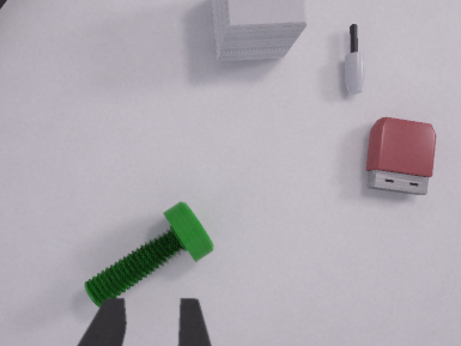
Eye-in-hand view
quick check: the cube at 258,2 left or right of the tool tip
Right!
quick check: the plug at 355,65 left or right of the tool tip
Right!
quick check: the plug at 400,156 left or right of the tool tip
Right!
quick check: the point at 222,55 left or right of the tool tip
Right!
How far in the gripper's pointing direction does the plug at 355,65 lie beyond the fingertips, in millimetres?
About 141 millimetres.
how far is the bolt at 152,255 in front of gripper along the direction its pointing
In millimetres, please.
Still 79 millimetres.
